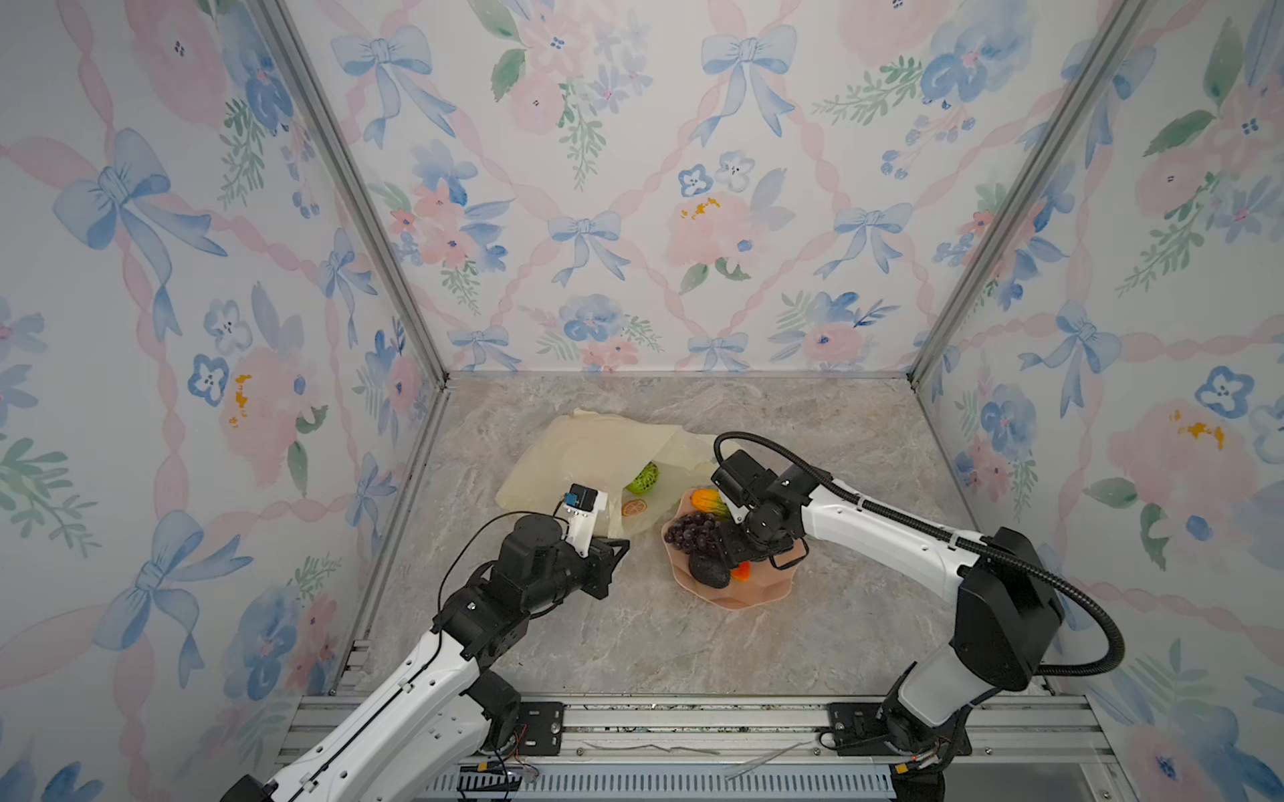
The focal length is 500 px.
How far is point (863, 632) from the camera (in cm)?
85.5
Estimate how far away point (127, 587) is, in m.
0.511
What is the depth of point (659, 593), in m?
0.896
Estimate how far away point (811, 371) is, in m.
1.291
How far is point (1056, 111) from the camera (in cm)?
82.7
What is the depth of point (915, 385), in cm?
127.7
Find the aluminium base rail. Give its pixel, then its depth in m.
(791, 748), 0.744 m
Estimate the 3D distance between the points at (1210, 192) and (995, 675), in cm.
66.3
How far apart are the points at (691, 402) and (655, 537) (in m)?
0.373
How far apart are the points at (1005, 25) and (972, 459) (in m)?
0.772
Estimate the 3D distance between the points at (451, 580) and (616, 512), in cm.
26.0
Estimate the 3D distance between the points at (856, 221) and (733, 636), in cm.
82.1
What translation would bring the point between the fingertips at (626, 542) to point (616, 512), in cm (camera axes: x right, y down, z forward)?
-1.6, -4.4, 0.6
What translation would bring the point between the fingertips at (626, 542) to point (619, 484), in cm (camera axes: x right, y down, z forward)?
-1.4, -8.4, 4.0
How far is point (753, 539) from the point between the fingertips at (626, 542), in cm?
18.9
